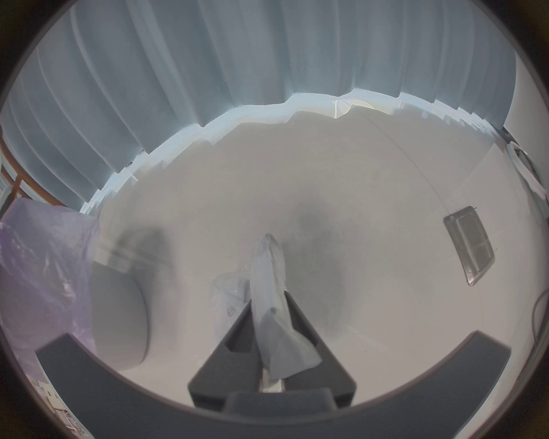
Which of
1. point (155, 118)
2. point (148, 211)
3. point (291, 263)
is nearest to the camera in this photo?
point (291, 263)

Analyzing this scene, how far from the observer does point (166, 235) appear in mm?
238

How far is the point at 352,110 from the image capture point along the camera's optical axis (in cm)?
32.3

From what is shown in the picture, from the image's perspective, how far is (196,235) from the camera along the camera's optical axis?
224 mm

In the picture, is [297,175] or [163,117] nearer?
[297,175]

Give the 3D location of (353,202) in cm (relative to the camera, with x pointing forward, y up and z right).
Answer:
(19.8, 2.5, 11.5)

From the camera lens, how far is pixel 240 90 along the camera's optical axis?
0.341 meters

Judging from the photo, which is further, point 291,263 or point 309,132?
point 309,132

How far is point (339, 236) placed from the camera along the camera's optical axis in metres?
0.180

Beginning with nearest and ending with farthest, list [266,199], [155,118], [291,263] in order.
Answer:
[291,263] < [266,199] < [155,118]

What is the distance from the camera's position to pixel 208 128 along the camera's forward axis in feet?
1.343

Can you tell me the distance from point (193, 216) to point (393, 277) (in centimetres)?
31.6

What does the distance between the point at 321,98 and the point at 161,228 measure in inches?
21.42

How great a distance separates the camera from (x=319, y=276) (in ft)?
0.532

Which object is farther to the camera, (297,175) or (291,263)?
(297,175)

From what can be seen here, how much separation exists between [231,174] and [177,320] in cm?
26.5

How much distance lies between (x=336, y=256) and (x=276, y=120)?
36.9 centimetres

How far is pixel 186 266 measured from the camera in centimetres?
20.1

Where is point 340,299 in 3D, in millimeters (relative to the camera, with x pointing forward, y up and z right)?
(145, -90, 75)

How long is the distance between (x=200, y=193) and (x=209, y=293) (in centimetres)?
18.8

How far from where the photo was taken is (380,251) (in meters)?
0.159

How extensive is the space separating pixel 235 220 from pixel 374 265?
0.656 ft

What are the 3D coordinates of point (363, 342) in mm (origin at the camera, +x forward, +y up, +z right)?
(116, -134, 98)
